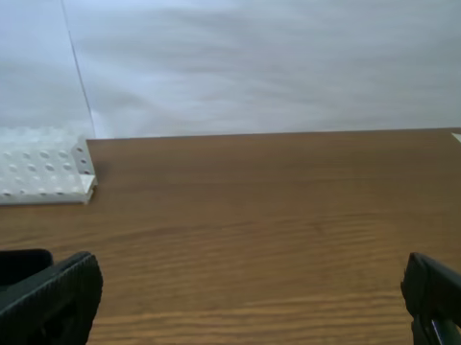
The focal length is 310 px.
so is the white rack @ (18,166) left of the tool tip or what Answer: Yes
How far is the white rack in front of your fingers, counting only the direction they point in centimeters? Use a full sentence. Answer: The forward distance from the fingertips along the gripper's axis to the white rack is 25.4 cm.
